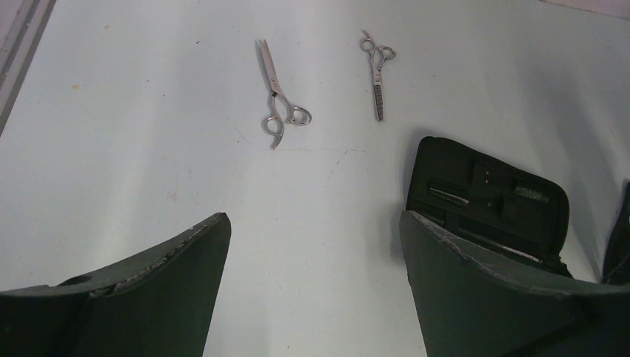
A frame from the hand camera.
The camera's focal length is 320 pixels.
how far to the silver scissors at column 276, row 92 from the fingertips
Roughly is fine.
30 cm
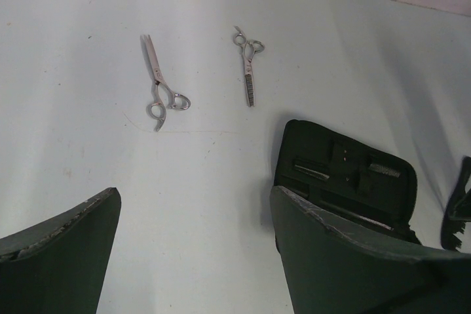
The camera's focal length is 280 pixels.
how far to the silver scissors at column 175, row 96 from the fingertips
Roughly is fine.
28 cm
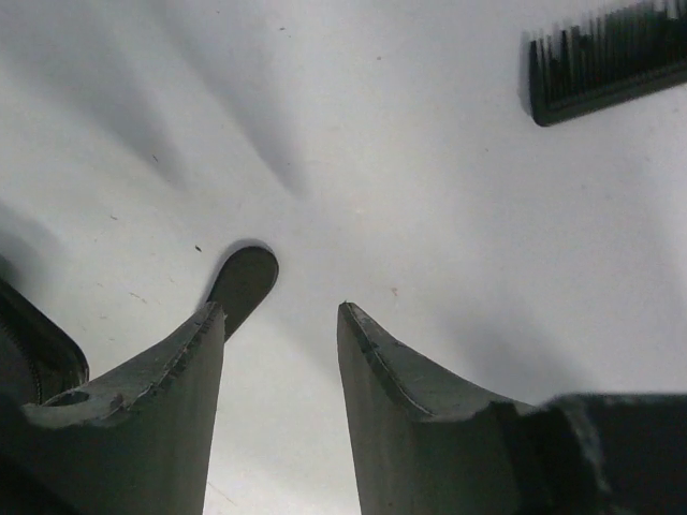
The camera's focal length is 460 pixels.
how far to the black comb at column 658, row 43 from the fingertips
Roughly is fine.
14 cm
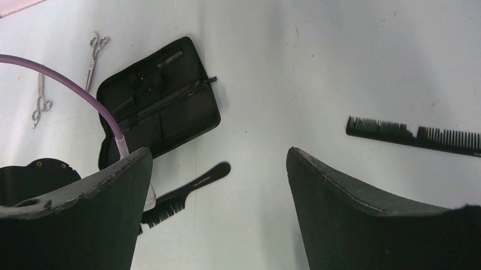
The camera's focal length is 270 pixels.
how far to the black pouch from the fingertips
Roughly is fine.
36 cm
